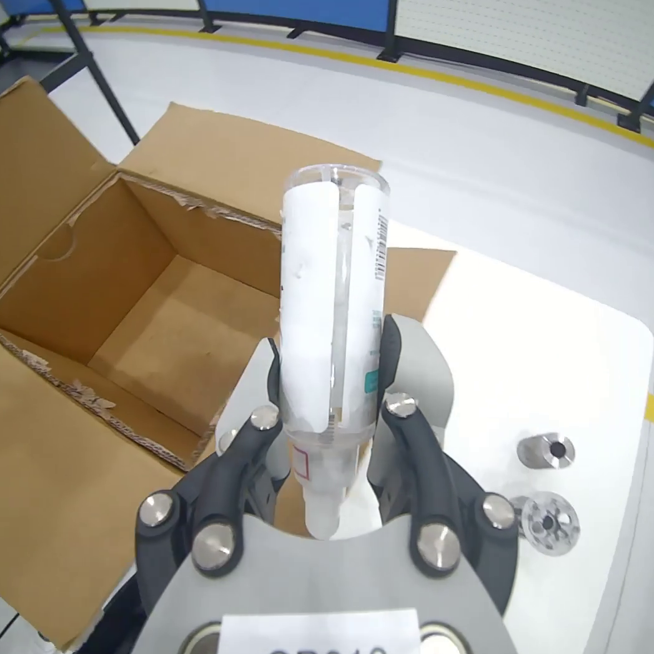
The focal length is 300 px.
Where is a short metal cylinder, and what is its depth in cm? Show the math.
Location: (546, 450)
Edges: (516, 451), (574, 449)
Size in pixels = sqrt((574 - 516)**2 + (451 - 449)**2) = 58 px
Actual size ~ 6.1 cm
Distance = focal length * actual size / size in pixels = 300 * 6.1 / 58 = 31.6 cm
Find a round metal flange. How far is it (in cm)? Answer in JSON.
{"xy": [549, 521], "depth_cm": 28.5}
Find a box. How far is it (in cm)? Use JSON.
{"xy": [75, 272], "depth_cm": 37.1}
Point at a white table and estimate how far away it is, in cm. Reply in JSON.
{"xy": [543, 323], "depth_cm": 42.1}
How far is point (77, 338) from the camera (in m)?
0.402
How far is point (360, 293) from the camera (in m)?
0.107
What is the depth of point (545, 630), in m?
0.282
